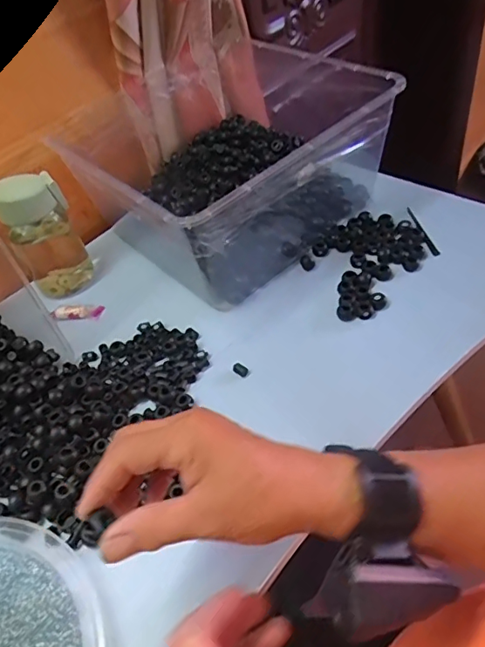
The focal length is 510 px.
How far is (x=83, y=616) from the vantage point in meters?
0.355

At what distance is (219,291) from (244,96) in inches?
14.89

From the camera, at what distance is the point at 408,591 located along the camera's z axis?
0.277m

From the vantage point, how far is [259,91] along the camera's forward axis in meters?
0.774

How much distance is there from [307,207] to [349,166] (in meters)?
0.112

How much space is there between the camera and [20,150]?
59.8 centimetres

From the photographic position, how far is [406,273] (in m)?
0.554

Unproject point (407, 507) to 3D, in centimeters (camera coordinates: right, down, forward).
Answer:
(9.2, 10.3, 28.6)

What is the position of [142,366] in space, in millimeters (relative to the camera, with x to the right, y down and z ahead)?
(-101, 44, 519)

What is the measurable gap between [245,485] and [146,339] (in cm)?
30.4

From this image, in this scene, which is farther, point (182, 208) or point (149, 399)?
point (182, 208)

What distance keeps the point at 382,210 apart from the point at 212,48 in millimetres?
336

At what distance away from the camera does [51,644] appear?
34.1 cm

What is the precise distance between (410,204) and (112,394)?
0.417 metres

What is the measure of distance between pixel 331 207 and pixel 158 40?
30.6 centimetres

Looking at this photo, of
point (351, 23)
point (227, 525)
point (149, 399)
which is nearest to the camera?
point (227, 525)

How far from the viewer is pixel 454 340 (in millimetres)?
603

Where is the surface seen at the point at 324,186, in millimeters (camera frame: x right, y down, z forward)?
(105, -175, 652)

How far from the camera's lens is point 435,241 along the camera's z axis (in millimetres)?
581

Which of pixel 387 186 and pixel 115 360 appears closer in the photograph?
pixel 115 360

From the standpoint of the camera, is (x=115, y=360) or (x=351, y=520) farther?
(x=115, y=360)

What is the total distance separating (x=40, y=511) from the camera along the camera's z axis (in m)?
0.416

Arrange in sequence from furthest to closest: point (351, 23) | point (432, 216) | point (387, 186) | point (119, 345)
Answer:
1. point (351, 23)
2. point (387, 186)
3. point (432, 216)
4. point (119, 345)
